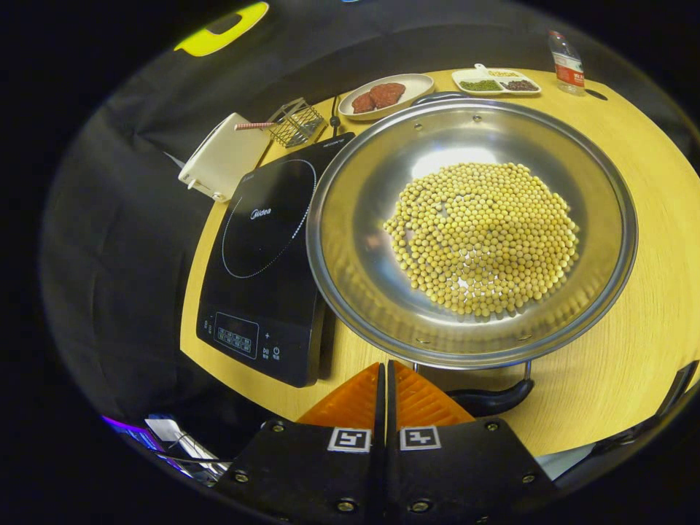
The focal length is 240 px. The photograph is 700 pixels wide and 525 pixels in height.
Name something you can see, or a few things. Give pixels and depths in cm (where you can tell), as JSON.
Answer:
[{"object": "table", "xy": [652, 292]}, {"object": "cooktop", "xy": [265, 256], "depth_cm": 26.1}]

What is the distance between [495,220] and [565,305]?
0.099m

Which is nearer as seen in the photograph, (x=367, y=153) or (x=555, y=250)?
(x=555, y=250)

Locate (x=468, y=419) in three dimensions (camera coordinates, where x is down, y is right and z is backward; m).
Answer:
(0.074, 0.045, -0.066)

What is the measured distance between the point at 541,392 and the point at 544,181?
0.709ft

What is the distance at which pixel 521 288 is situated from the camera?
0.463 ft

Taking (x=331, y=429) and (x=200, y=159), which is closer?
(x=331, y=429)

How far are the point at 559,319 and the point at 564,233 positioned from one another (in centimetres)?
8.6

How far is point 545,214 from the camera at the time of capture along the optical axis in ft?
0.473

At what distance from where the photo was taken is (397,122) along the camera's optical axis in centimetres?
19.5

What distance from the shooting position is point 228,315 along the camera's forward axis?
266 mm

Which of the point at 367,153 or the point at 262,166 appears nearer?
the point at 367,153

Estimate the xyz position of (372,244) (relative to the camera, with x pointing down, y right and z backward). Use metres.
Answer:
(-0.018, 0.020, -0.212)

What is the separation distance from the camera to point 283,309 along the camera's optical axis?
0.718 feet

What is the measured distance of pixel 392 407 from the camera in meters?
0.085

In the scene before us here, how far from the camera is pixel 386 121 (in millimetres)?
198

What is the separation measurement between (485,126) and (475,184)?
0.076 meters

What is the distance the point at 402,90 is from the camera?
0.344 meters
